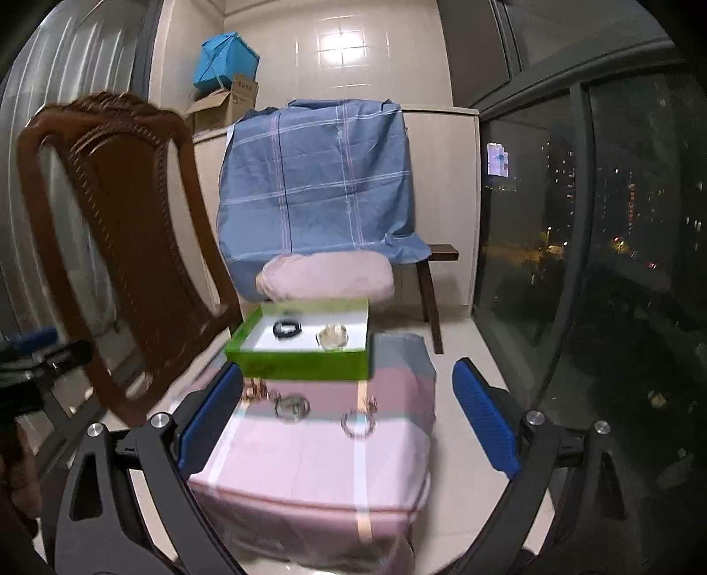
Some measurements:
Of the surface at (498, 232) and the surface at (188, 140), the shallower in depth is the surface at (188, 140).
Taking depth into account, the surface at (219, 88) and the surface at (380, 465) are 180.2 centimeters apart.
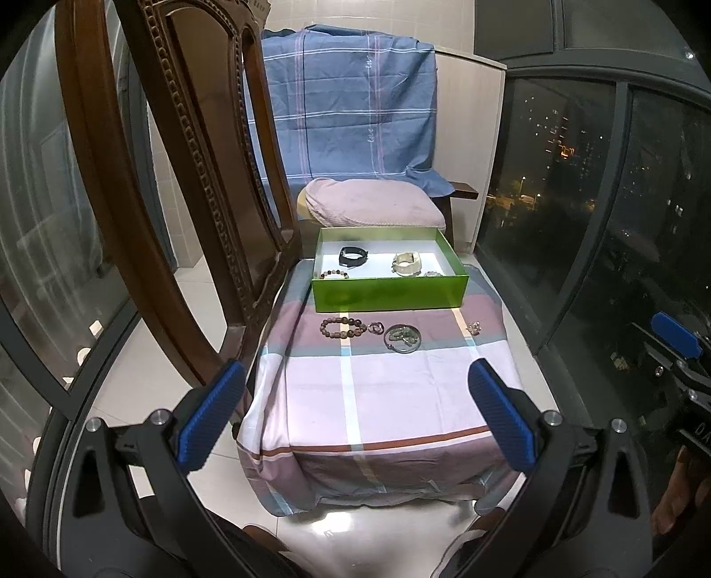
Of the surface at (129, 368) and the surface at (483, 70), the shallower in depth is the surface at (129, 368).
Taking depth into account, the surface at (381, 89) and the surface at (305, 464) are 130.1 centimeters apart.
